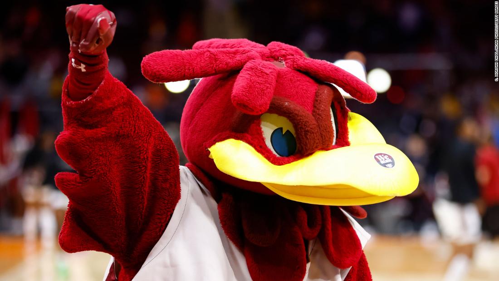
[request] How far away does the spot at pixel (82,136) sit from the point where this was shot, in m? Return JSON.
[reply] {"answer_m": 1.42}
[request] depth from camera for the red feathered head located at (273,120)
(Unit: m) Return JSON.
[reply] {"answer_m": 1.57}
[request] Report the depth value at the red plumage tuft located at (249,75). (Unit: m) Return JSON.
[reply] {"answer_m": 1.54}
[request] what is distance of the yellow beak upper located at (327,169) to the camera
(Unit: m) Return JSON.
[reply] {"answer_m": 1.48}
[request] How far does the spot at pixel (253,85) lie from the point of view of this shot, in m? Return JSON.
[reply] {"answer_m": 1.52}
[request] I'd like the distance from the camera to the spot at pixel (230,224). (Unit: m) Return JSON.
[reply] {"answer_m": 1.62}
